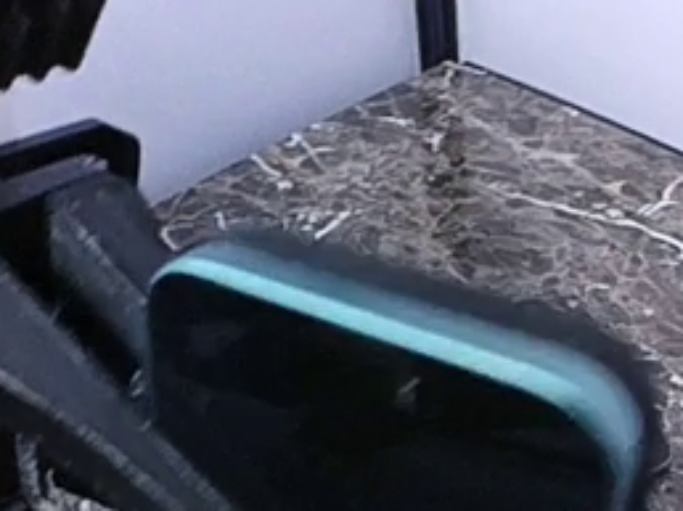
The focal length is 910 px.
A string stretched from the surface at 83,353 to the surface at 104,33 would measure 59.3 cm.
Between the surface at 101,101 and the surface at 586,340, the distance is 64.8 cm.
From the look of it, the surface at 602,509 is 9.9 cm from the camera.
The surface at 101,101 appears at a camera distance of 69.9 cm.
The z-distance from the camera to the surface at 469,469 is 10.6 cm.
The estimated depth of the surface at 289,59 from the camera is 80.6 cm.
The camera sees the surface at 586,340 at a depth of 10.3 cm.
